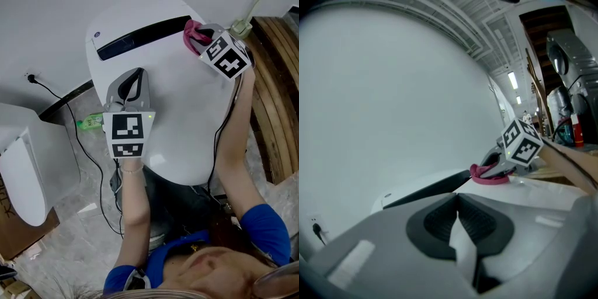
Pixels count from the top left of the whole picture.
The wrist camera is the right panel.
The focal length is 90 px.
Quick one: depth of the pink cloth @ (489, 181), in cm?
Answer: I'd estimate 23 cm.
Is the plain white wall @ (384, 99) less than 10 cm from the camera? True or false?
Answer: false
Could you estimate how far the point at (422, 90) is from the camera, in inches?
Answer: Its depth is about 20 in.
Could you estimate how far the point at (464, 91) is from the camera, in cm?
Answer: Estimated at 85 cm.
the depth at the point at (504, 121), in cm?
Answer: The depth is 189 cm.
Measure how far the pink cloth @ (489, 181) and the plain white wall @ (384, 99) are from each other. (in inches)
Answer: Roughly 22 in in a straight line.
